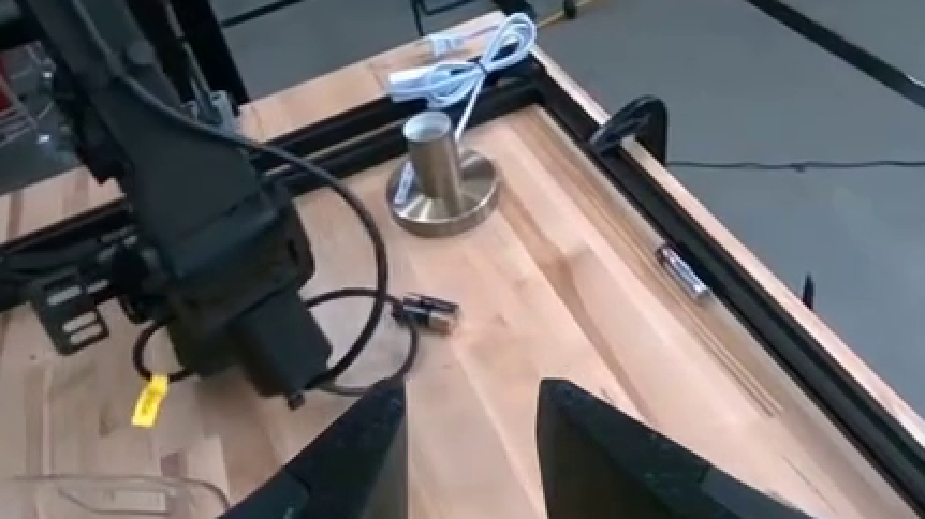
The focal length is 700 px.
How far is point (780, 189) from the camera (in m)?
1.700
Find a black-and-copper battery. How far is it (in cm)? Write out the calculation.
Location: (430, 312)
Edges: (400, 304), (458, 321)
Apparent span = √((458 - 400)² + (321 - 304)²) = 60 px
True span ≈ 4.6 cm
Distance = focal length · true span / apparent span = 700 · 4.6 / 60 = 53.7 cm
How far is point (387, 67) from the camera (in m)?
0.754
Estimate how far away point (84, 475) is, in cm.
49.4
